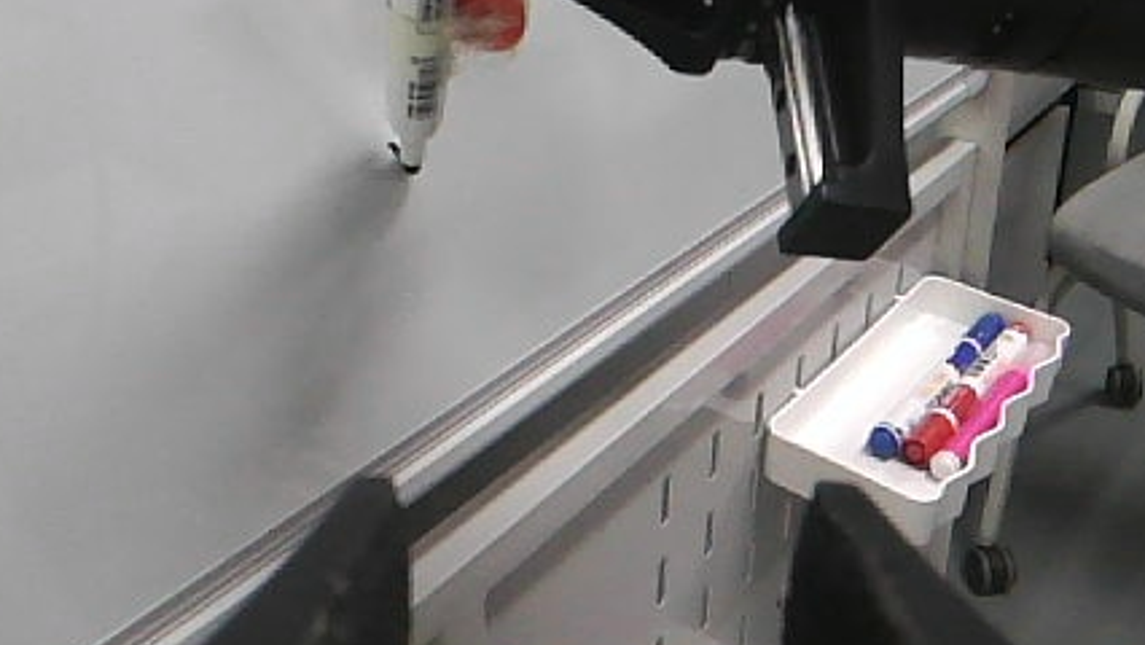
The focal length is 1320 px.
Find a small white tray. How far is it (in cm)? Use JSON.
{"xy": [815, 439], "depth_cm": 61.7}
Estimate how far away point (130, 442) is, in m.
0.297
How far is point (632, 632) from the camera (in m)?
0.551
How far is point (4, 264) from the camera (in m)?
0.259
